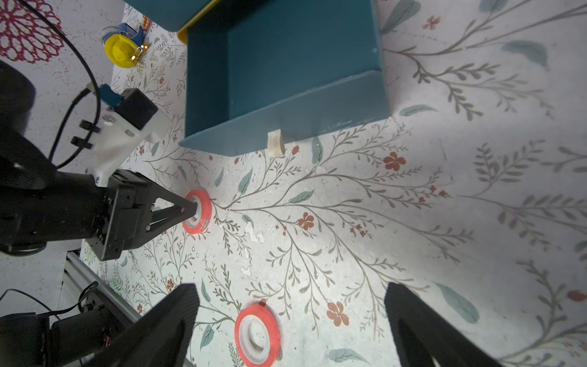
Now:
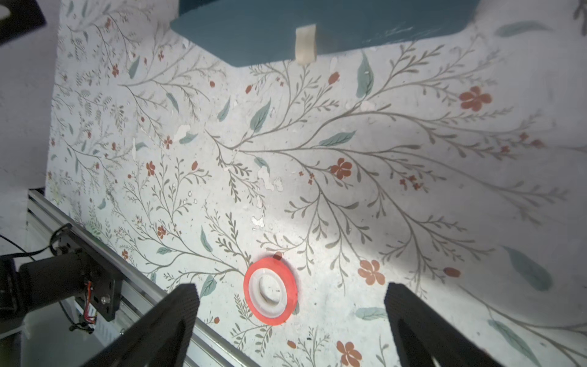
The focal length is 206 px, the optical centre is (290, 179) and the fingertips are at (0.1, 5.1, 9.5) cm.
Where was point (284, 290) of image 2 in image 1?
[267, 336]
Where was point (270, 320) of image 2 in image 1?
[257, 366]
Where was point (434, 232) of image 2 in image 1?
[381, 273]
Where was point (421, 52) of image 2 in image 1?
[352, 129]
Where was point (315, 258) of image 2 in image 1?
[292, 303]
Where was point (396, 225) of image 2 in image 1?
[352, 268]
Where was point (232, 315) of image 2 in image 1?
[227, 364]
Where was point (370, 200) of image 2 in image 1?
[330, 247]
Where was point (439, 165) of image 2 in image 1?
[377, 215]
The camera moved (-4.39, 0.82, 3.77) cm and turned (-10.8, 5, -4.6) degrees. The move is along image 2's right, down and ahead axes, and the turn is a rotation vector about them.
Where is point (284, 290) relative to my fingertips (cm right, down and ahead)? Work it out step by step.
Same point in image 1: (267, 336)
Lens distortion: small
With the camera's turn undone = (267, 336) rotated by (10.8, -5, 4.6) degrees = (242, 281)
Shift in x = 242 - 284 = -42 px
Pixels from centre = 242 - 290 = -48 px
Depth = (focal length * move right - pixels from centre * move ahead) / shift = (206 * (-4.39) - (-48) * 3.77) / (-42) = (-904.34 - (-180.96)) / (-42) = -723.38 / (-42) = 17.2 cm
Right of the camera ≈ -0.6 cm
Down from the camera ≈ 8.7 cm
From the fingertips = (right, down, depth) - fingertips = (-0.6, 8.7, 17.2) - (0.1, 5.1, 9.5) = (-0.7, 3.6, 7.7) cm
Is that point where the fingertips would close? no
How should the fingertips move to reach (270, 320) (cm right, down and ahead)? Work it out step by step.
Same point in image 1: (257, 366)
Lens distortion: small
With the camera's turn undone = (257, 366) rotated by (10.8, -5, 4.6) degrees = (232, 304)
Shift in x = 232 - 270 = -38 px
Pixels from centre = 232 - 290 = -58 px
Depth = (focal length * move right - pixels from centre * move ahead) / shift = (206 * (-4.39) - (-58) * 3.77) / (-38) = (-904.34 - (-218.66)) / (-38) = -685.68 / (-38) = 18.0 cm
Right of the camera ≈ -1.8 cm
Down from the camera ≈ 11.5 cm
From the fingertips = (right, down, depth) - fingertips = (-1.8, 11.5, 18.0) - (0.1, 5.1, 9.5) = (-1.9, 6.4, 8.5) cm
Is that point where the fingertips would close? no
